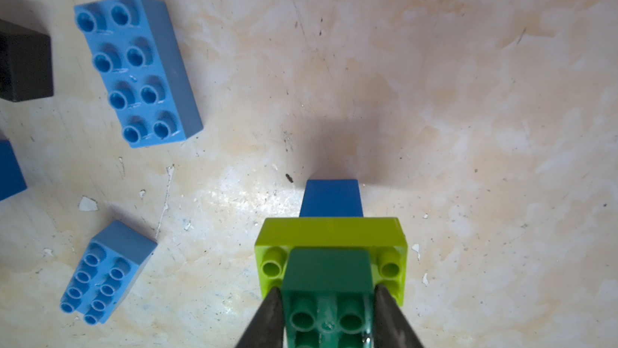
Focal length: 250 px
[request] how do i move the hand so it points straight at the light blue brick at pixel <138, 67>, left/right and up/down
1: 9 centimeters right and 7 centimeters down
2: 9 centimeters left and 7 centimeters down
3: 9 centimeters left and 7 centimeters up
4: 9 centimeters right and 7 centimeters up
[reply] 3
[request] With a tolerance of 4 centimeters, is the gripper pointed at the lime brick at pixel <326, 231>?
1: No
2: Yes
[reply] 2
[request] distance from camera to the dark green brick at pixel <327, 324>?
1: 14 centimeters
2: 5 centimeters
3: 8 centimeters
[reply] 3
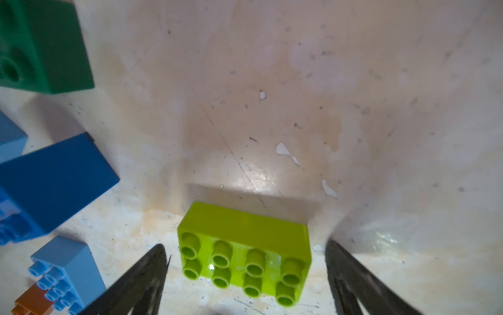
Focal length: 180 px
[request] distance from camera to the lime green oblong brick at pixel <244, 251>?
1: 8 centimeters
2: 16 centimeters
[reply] 1
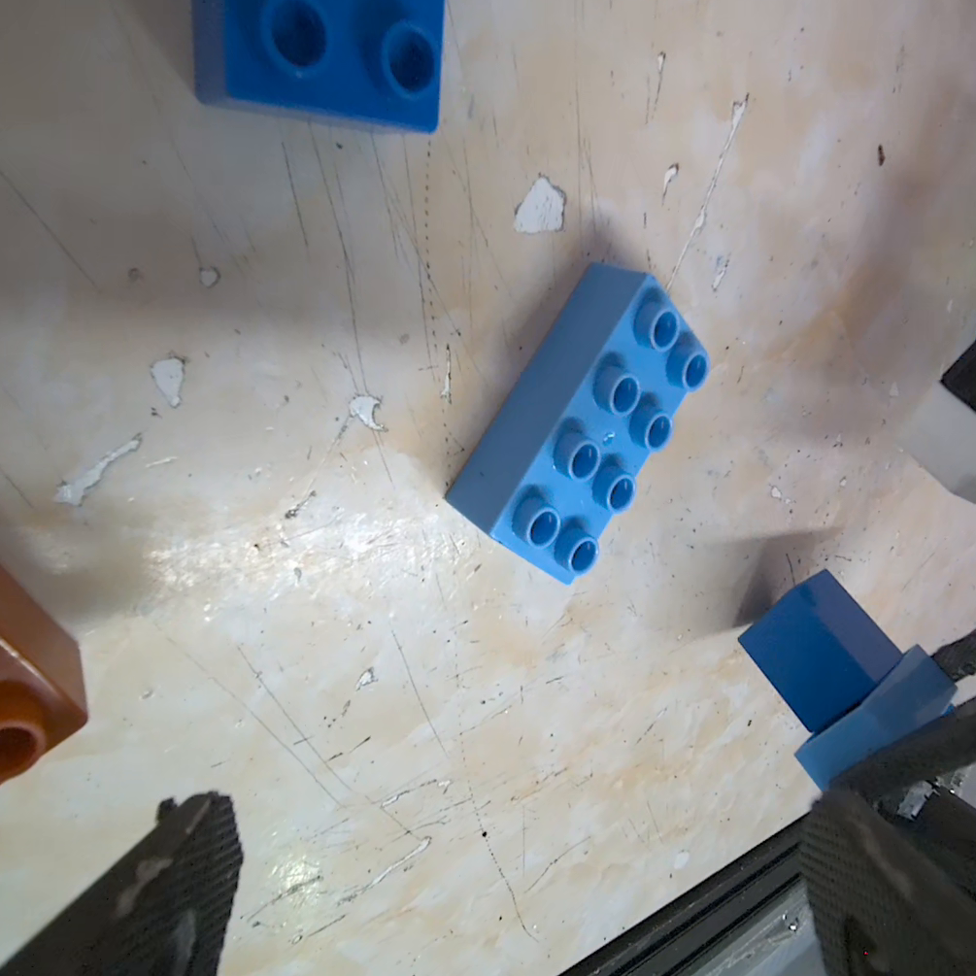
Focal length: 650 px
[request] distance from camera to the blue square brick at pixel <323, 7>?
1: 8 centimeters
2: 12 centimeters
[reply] 1
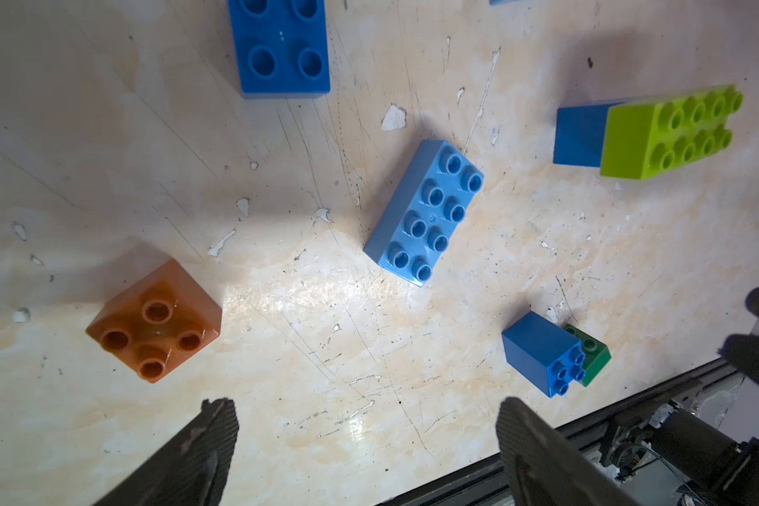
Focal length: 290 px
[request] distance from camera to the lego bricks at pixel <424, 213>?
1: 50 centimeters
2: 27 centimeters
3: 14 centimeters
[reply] 3
